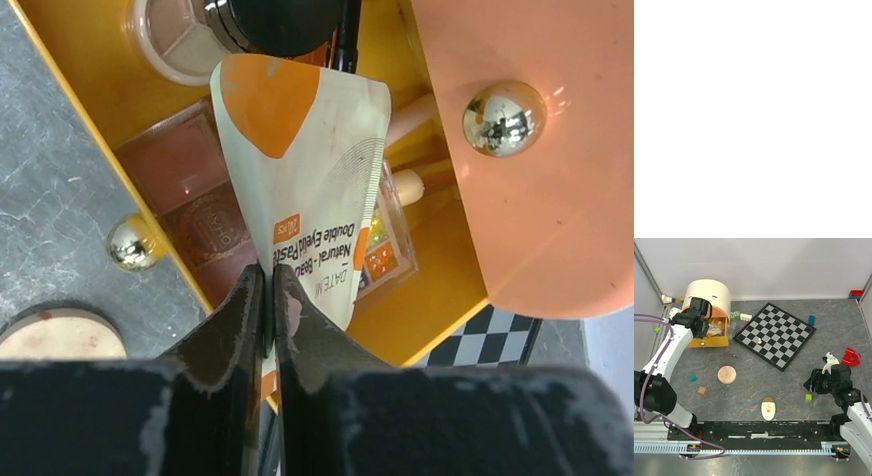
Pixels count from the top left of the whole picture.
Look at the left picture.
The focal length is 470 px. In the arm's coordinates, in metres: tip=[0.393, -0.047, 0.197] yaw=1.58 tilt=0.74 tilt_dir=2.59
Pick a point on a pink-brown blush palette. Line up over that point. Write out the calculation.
Pink-brown blush palette: at (190, 189)
Where the gripper would land: (199, 221)
Error right in the image ≈ -0.004 m
Error up in the image ≈ 0.015 m
Image right, in the arm's axes = (cos(yaw), sin(yaw)) = (cos(1.58), sin(1.58)) = (-0.009, 1.000)
Image up, in the arm's axes = (-sin(yaw), cos(yaw)) = (-1.000, -0.009)
Move = error right × image right + error up × image up = -0.004 × (-0.009, 1.000) + 0.015 × (-1.000, -0.009) = (-0.015, -0.004) m
Goal = tip + move = (0.393, -0.047) + (-0.015, -0.004) = (0.378, -0.051) m
Distance to move = √((-0.015)² + (-0.004)²) = 0.016 m
Already lined up (within 0.02 m)? 0.016 < 0.02, so yes
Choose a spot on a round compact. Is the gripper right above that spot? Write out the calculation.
Round compact: at (177, 23)
Where the gripper would land: (199, 221)
Error right in the image ≈ -0.006 m
Error up in the image ≈ 0.083 m
Image right, in the arm's axes = (cos(yaw), sin(yaw)) = (cos(1.58), sin(1.58)) = (-0.009, 1.000)
Image up, in the arm's axes = (-sin(yaw), cos(yaw)) = (-1.000, -0.009)
Move = error right × image right + error up × image up = -0.006 × (-0.009, 1.000) + 0.083 × (-1.000, -0.009) = (-0.083, -0.007) m
Goal = tip + move = (0.393, -0.047) + (-0.083, -0.007) = (0.310, -0.054) m
Distance to move = √((-0.083)² + (-0.007)²) = 0.083 m
Lined up (within 0.02 m)? 0.083 ≥ 0.02, so no
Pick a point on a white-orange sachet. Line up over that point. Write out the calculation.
White-orange sachet: at (298, 164)
Where the gripper would land: (199, 221)
Error right in the image ≈ 0.011 m
Error up in the image ≈ 0.036 m
Image right, in the arm's axes = (cos(yaw), sin(yaw)) = (cos(1.58), sin(1.58)) = (-0.009, 1.000)
Image up, in the arm's axes = (-sin(yaw), cos(yaw)) = (-1.000, -0.009)
Move = error right × image right + error up × image up = 0.011 × (-0.009, 1.000) + 0.036 × (-1.000, -0.009) = (-0.036, 0.011) m
Goal = tip + move = (0.393, -0.047) + (-0.036, 0.011) = (0.357, -0.036) m
Distance to move = √((-0.036)² + 0.011²) = 0.038 m
Already lined up (within 0.02 m)? 0.038 ≥ 0.02, so no
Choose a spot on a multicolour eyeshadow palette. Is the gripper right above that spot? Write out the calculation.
Multicolour eyeshadow palette: at (381, 255)
Where the gripper would land: (199, 221)
Error right in the image ≈ 0.090 m
Error up in the image ≈ -0.025 m
Image right, in the arm's axes = (cos(yaw), sin(yaw)) = (cos(1.58), sin(1.58)) = (-0.009, 1.000)
Image up, in the arm's axes = (-sin(yaw), cos(yaw)) = (-1.000, -0.009)
Move = error right × image right + error up × image up = 0.090 × (-0.009, 1.000) + (-0.025) × (-1.000, -0.009) = (0.024, 0.090) m
Goal = tip + move = (0.393, -0.047) + (0.024, 0.090) = (0.417, 0.043) m
Distance to move = √(0.024² + 0.090²) = 0.093 m
Lined up (within 0.02 m)? 0.093 ≥ 0.02, so no
